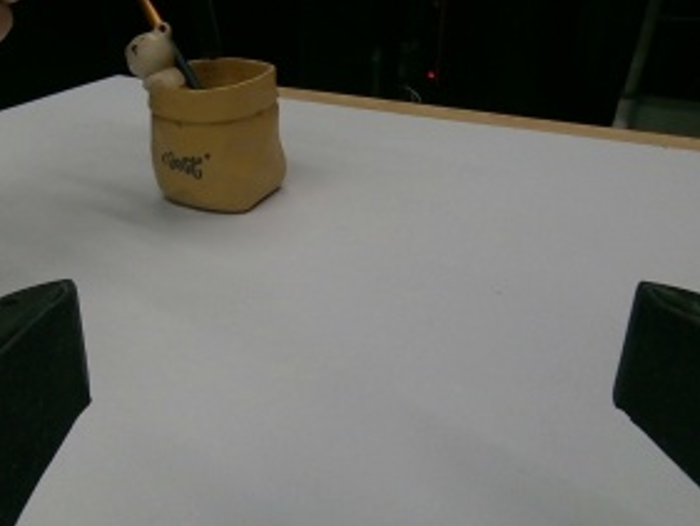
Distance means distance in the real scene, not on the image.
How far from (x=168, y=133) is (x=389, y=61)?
173.9 centimetres

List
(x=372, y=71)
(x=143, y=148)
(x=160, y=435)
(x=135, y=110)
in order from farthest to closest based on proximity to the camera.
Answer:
(x=372, y=71), (x=135, y=110), (x=143, y=148), (x=160, y=435)

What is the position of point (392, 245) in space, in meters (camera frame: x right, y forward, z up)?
(0.021, 0.291, 0.009)

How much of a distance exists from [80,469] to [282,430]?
2.68 inches

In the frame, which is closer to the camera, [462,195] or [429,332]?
[429,332]

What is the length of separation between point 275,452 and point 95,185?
0.279 m

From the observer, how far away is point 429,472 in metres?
0.170

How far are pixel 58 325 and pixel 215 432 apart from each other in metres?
0.118

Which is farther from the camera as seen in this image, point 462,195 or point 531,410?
point 462,195

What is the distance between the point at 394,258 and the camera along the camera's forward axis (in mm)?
279

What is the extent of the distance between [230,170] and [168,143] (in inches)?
1.63

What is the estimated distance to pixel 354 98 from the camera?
0.595m

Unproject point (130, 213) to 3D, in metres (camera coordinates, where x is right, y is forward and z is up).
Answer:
(-0.140, 0.335, 0.032)

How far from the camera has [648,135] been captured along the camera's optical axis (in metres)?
0.471

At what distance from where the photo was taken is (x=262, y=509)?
0.519 ft

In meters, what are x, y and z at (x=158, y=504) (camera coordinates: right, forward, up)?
(-0.059, 0.160, -0.074)

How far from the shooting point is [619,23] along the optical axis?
4.991 feet

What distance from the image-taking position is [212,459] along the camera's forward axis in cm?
17.4

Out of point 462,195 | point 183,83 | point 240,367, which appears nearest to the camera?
point 240,367

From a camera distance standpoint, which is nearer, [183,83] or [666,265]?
[666,265]

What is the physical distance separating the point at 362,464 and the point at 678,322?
0.373 feet

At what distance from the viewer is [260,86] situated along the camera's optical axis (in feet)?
0.994

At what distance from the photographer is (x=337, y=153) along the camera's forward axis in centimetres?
40.9
